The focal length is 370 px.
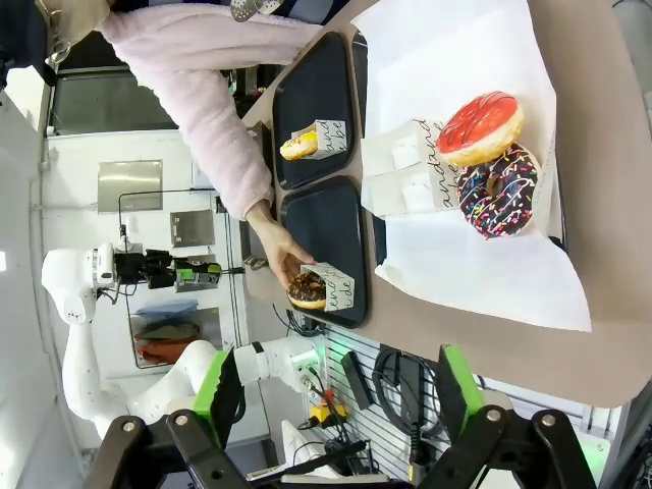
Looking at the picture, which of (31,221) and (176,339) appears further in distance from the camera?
(176,339)

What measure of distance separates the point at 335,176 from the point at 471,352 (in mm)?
383

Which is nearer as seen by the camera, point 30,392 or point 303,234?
point 303,234

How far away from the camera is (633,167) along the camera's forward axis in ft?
0.74

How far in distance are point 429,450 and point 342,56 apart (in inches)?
31.17

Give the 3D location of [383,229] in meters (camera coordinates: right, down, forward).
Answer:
(0.084, -0.033, 0.542)

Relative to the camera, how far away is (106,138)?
12.270 ft

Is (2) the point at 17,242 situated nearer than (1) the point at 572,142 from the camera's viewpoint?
No

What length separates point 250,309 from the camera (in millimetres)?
4435

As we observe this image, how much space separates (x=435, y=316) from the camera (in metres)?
0.46

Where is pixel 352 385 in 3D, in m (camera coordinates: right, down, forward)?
(0.070, 0.355, 0.934)

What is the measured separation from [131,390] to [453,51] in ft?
15.88

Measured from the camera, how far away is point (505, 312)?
0.33m

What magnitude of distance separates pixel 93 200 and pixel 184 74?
3.95 metres

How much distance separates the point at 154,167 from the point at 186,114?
12.603ft

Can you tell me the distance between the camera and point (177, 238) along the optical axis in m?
4.10

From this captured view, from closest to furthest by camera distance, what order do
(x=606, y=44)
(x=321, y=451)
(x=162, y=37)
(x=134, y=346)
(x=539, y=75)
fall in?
(x=606, y=44) → (x=539, y=75) → (x=162, y=37) → (x=321, y=451) → (x=134, y=346)

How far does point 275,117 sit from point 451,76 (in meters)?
0.57

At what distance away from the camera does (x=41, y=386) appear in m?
2.89

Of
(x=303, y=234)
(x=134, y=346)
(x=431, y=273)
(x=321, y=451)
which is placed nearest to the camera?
(x=431, y=273)

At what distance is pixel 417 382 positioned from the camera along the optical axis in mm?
704

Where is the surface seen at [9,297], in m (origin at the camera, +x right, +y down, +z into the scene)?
(-3.045, 0.444, 2.575)

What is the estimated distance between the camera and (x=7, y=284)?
2.56m
